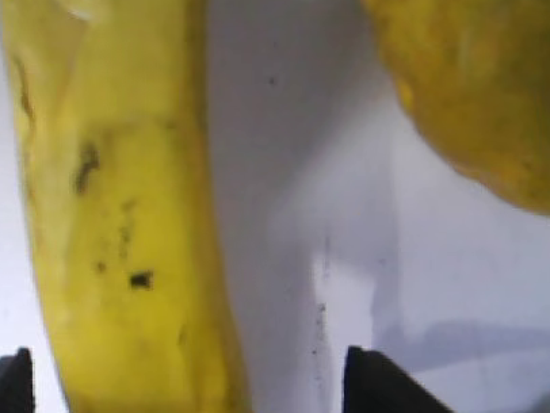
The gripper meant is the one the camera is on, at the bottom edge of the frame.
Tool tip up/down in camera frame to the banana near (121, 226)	up
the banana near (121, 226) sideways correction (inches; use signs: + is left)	+0.4
